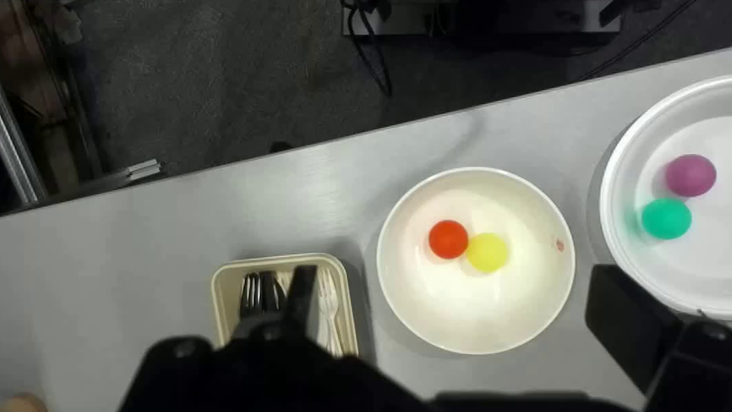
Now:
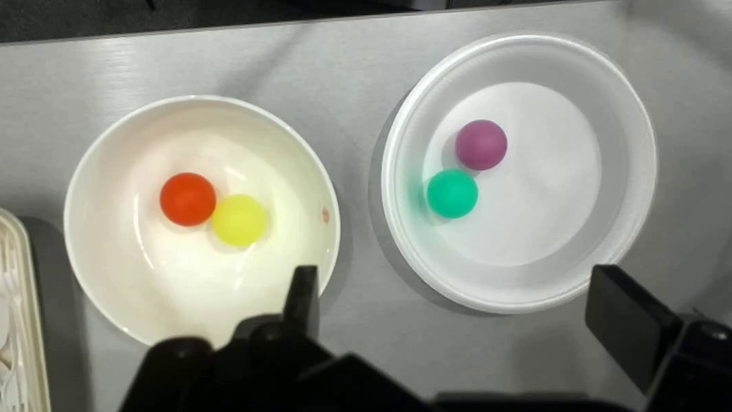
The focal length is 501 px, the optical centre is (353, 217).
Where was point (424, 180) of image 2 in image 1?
[637, 208]
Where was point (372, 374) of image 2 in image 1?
on the gripper
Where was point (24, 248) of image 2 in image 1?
[344, 280]
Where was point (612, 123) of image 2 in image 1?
out of view
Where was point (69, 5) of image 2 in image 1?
[287, 82]
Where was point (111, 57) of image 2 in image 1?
[385, 143]
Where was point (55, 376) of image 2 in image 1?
hidden
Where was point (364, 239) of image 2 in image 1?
[586, 260]
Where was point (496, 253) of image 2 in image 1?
[713, 266]
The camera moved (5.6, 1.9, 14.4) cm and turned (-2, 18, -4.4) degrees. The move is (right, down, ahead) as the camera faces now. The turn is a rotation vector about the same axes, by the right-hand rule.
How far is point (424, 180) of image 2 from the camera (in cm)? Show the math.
Match in image 1: (637, 208)
Lens distortion: small
Corrected for the turn = (637, 208) rotated by (2, -18, 4.4) degrees = (456, 206)
Disparity in x = 456 - 424 = 32 px
Pixels from centre = 456 - 353 = 103 px
Depth = (focal length · move right - pixels from centre · move ahead) / disparity = (501 · 5.6 - 103 · 14.4) / 32 = (2805.6 - 1483.2) / 32 = 1322.4 / 32 = 41.3 cm
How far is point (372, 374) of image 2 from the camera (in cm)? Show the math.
Match in image 1: it moves with the camera, so can't triangulate
Depth by eye ≈ 9.4 cm
